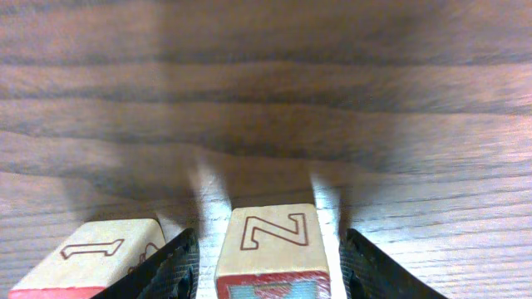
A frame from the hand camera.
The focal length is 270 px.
side shift to align with the block at pixel (272, 262) ... Right by 0.2 cm.
